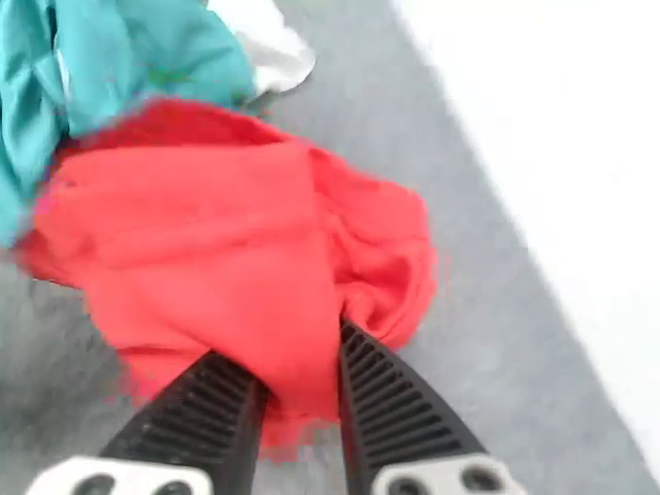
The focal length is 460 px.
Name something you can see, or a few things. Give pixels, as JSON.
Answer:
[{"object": "red shirt", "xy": [228, 249]}]

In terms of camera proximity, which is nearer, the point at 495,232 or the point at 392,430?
the point at 392,430

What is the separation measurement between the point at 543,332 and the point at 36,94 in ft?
1.48

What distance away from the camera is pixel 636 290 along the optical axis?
41.3cm

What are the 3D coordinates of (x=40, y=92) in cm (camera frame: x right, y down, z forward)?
(-17.8, -9.3, 27.7)

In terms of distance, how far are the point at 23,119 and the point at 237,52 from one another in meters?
0.14

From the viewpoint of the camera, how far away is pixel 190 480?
7.2 cm

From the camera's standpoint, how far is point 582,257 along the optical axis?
1.446 feet

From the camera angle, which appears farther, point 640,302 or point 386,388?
point 640,302

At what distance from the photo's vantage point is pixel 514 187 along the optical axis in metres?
0.47

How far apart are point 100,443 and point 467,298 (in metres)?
0.31

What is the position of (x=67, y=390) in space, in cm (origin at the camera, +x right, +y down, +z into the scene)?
(-16.3, 8.5, 27.8)

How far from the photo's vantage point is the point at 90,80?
0.928ft

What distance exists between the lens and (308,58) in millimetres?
428

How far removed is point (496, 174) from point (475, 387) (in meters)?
0.21

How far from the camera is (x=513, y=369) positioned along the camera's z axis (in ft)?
1.39

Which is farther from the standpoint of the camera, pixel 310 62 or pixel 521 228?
pixel 521 228

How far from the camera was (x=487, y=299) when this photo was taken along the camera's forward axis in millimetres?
434
